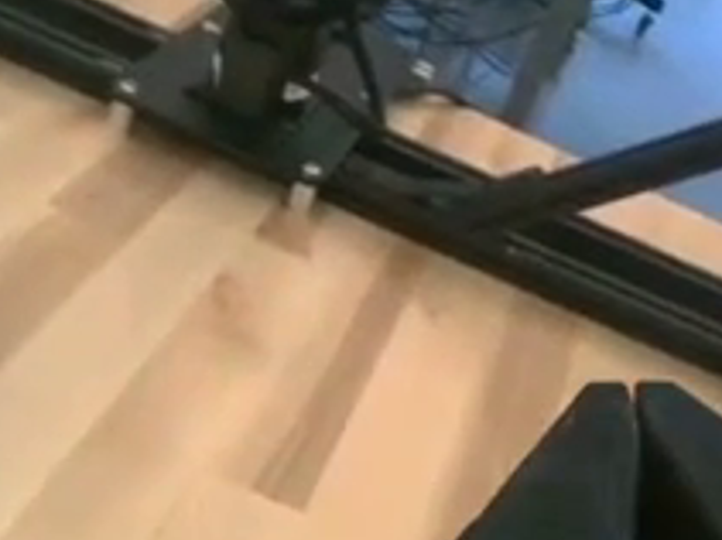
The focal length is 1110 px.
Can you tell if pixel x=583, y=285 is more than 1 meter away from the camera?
No

